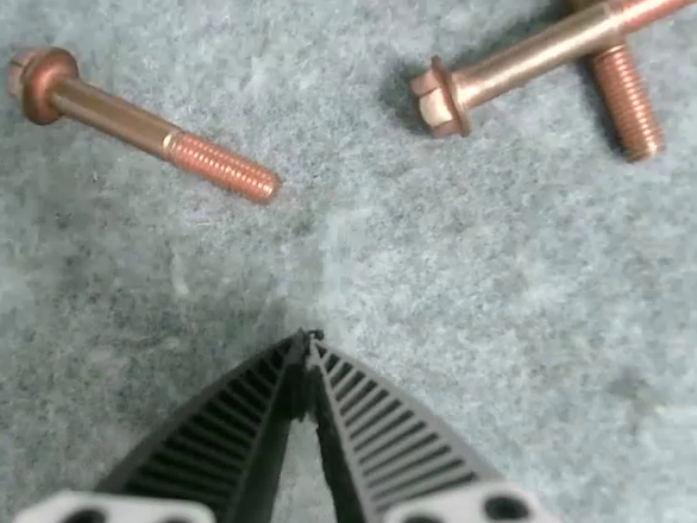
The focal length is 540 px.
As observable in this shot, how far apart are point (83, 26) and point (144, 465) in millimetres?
137

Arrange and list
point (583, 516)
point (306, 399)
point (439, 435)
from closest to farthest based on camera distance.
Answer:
point (439, 435)
point (306, 399)
point (583, 516)

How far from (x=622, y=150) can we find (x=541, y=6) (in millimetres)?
45

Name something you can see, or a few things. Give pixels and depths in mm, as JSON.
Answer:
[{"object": "single bolt", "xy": [142, 125], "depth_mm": 149}]

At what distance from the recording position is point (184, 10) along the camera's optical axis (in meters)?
0.159

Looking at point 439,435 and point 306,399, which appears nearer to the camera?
point 439,435

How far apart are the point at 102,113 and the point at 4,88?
0.132 feet

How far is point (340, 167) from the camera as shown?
0.499 ft

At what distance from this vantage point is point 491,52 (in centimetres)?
14.9

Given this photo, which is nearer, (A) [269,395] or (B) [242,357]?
(A) [269,395]

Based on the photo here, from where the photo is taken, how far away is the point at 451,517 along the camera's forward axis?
0.073m

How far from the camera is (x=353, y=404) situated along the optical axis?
4.05 inches

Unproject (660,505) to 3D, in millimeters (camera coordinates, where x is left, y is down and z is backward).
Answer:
(-80, 62, -139)

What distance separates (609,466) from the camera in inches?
5.53

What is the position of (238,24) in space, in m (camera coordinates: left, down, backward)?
(0.032, -0.069, -0.157)

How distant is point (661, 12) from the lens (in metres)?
0.140

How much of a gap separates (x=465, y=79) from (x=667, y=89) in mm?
55

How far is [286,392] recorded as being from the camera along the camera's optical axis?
11.3 centimetres
